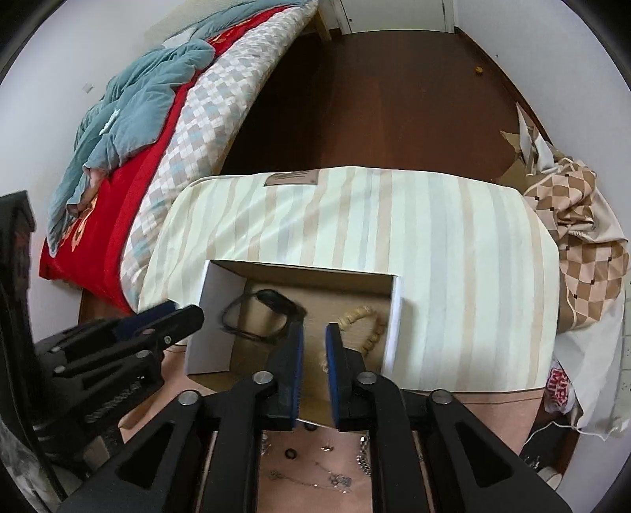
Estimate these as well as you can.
Is the striped cushion at (434, 245) less than 10cm out from the lens?
=> no
Along the viewing direction, how far away is the spot at (192, 128)? Reply in plain English.
=> The range from the camera to the spot at (192, 128) is 43.3cm.
Please report the distance between the lens and the open cardboard box at (215, 316). Reply in plain English.
=> The distance between the lens and the open cardboard box at (215, 316) is 22.9cm.
How far from the camera would you say the spot at (410, 121) is? Reply in plain English.
=> The distance between the lens and the spot at (410, 121) is 81.8cm.
Determine whether the spot at (239, 401) is located at a distance greater than 4cm from the camera.
=> yes
Depth reading at the spot at (354, 85)? Reply in plain English.
=> The distance from the camera to the spot at (354, 85) is 98.6cm.
